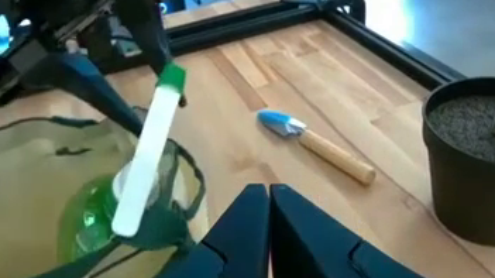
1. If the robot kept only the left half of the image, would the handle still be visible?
no
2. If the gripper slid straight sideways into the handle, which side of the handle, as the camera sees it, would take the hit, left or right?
left
